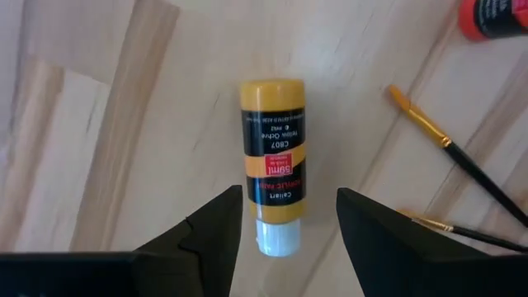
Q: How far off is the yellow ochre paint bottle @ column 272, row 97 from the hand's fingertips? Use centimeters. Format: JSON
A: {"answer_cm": 4.6}
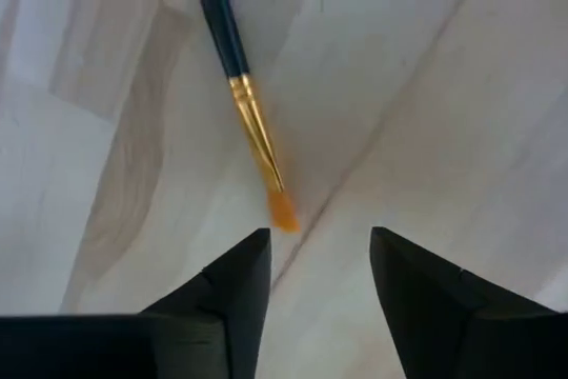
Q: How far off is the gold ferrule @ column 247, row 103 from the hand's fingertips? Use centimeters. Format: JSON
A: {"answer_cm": 5.5}
